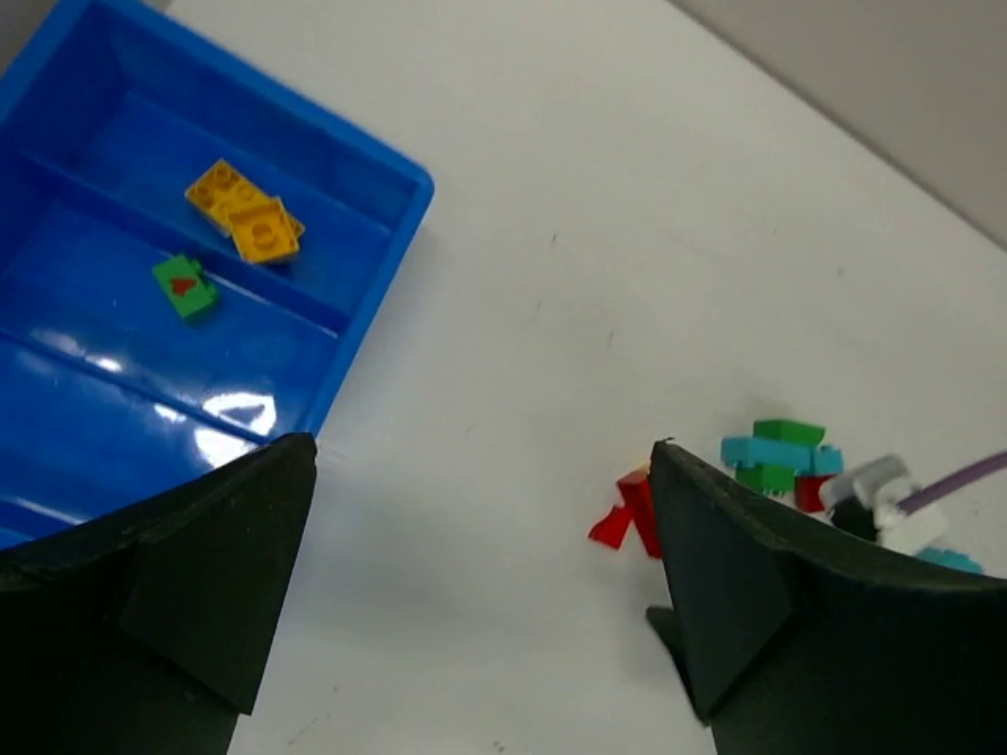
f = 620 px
Question: A point one quarter of the way from the green brick at <767, 478> toward the green lego at <186, 290> lies on which side of the green brick at <767, 478>, left or right?
Answer: left

Question: Answer true or false: the green lego at <186, 290> is to the left of the green brick at <767, 478>.
Answer: true

Question: If you swept your eyes down from the top edge of the picture, which of the green lego at <186, 290> or the green brick at <767, 478> would you come to first?
Answer: the green lego

